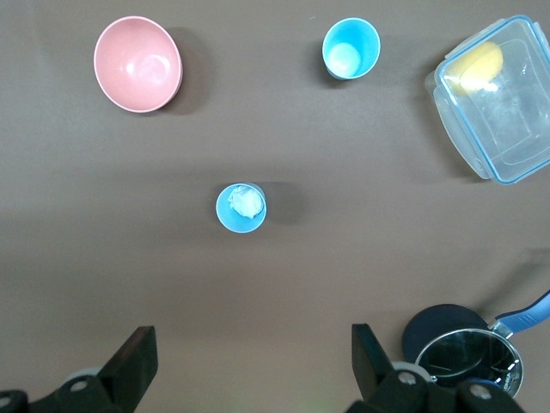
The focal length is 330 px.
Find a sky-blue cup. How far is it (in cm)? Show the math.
Pixel: (352, 40)
Endpoints: (351, 18), (351, 78)
Apparent span = 78 - 18 = 60 px
True span ~ 9.1 cm
Distance from the camera = focal length * true span / apparent span = 330 * 9.1 / 60 = 50.0 cm
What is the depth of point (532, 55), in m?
0.445
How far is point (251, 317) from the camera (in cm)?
63.2
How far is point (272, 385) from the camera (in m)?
0.663
